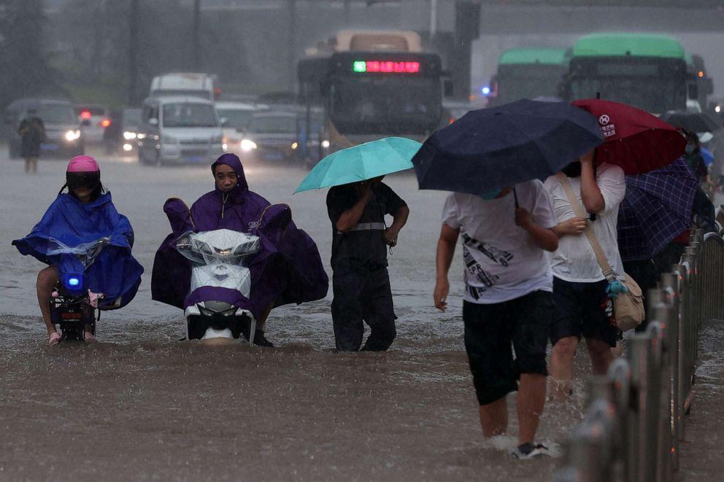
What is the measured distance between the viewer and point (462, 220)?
39.4 ft

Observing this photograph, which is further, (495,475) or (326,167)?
(326,167)

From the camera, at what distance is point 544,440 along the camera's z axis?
42.1ft

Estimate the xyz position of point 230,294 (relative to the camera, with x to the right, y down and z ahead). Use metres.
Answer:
(-0.80, 0.33, 17.55)

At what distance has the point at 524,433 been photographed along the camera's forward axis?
38.3 feet

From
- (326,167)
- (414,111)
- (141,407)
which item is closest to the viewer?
(141,407)

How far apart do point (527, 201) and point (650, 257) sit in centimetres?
368

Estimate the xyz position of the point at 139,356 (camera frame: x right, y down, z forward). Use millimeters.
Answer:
(-1382, 719, 17703)

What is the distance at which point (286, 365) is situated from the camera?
671 inches

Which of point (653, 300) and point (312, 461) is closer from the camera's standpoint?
point (653, 300)

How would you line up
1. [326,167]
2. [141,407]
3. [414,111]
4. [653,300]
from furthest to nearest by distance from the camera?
[414,111]
[326,167]
[141,407]
[653,300]

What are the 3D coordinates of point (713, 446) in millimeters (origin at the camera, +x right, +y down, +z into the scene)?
(1588, 930, 12914)

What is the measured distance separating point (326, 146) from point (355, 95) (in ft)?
4.67

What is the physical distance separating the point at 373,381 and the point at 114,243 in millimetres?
3005

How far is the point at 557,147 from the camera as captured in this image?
469 inches

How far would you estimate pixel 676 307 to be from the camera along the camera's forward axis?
10602 mm

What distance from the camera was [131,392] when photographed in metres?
15.3

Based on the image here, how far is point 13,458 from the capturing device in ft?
39.5

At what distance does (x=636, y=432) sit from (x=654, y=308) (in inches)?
75.2

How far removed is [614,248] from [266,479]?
10.2ft

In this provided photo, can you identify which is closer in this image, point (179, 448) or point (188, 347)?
point (179, 448)

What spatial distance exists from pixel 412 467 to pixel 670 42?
46.1 m

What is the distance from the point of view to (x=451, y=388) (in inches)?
625
